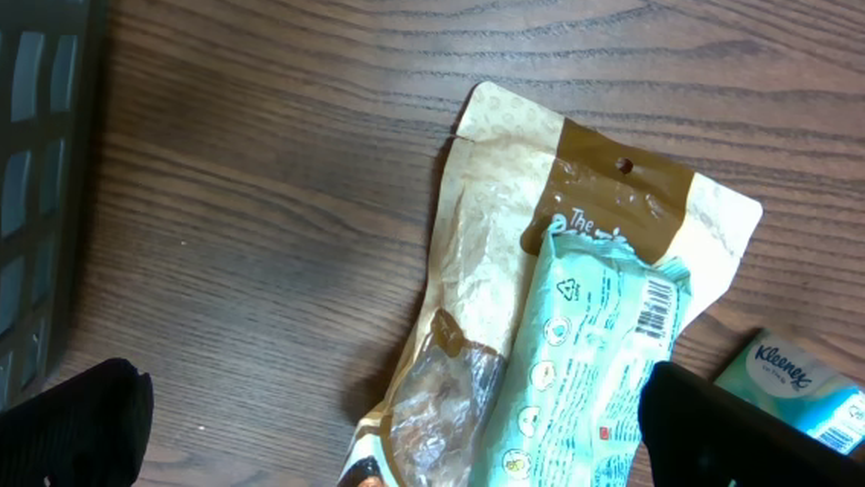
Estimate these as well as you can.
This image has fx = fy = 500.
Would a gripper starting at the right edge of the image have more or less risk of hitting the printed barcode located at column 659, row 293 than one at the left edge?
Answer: more
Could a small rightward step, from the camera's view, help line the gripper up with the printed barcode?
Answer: yes
